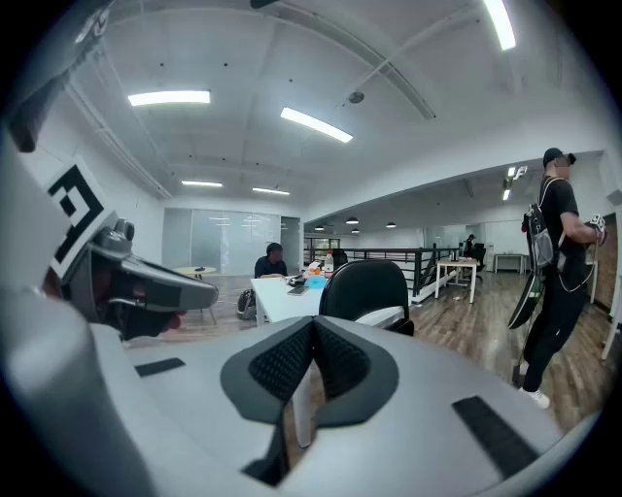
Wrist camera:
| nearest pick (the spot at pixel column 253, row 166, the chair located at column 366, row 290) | The chair located at column 366, row 290. |
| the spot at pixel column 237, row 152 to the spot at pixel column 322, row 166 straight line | 9 feet. |
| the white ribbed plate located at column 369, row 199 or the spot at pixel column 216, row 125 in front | No white ribbed plate visible. |
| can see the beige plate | No. |
